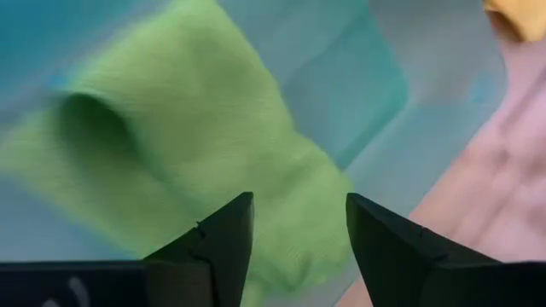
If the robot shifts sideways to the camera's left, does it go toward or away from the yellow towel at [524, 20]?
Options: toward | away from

away from

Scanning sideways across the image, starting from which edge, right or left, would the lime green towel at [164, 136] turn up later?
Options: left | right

right

